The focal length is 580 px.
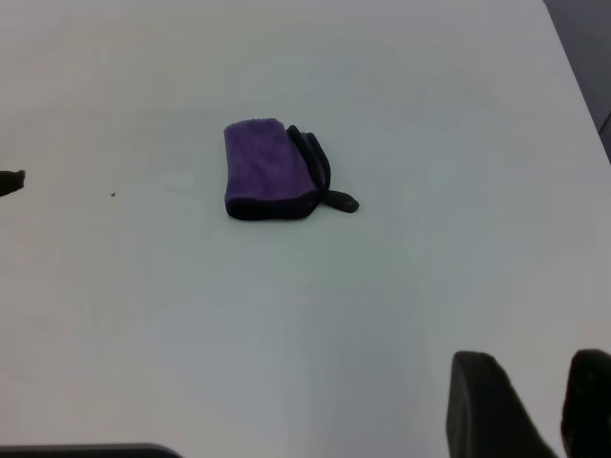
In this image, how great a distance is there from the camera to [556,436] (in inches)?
18.34

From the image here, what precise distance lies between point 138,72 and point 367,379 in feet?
1.45

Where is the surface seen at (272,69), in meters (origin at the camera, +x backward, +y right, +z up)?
(-0.692, -0.033, 0.196)

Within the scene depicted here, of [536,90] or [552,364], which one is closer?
[552,364]

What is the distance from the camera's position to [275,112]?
0.66m

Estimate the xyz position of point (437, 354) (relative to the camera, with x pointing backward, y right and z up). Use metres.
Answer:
(-0.502, 0.118, -0.104)

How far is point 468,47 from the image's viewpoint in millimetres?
718

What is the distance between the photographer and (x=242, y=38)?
2.364 feet

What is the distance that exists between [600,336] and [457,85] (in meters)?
0.32

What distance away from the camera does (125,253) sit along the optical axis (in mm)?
552

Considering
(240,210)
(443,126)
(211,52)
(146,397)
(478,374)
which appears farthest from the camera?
(211,52)

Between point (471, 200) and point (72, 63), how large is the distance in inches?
19.03

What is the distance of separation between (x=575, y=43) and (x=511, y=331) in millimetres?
556

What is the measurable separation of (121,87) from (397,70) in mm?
322

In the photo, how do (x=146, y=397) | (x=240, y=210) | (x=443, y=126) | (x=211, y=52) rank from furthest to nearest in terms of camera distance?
1. (x=211, y=52)
2. (x=443, y=126)
3. (x=240, y=210)
4. (x=146, y=397)

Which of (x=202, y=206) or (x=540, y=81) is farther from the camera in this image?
(x=540, y=81)

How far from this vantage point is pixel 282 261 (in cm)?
54.9

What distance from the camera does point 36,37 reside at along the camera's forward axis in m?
0.71

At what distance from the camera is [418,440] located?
18.19 inches

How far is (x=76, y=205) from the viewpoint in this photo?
58.1cm

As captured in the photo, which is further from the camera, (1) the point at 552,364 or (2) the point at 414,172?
(2) the point at 414,172

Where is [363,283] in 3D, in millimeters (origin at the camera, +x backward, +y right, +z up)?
(-538, 58, -46)

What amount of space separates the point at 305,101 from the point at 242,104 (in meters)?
0.07
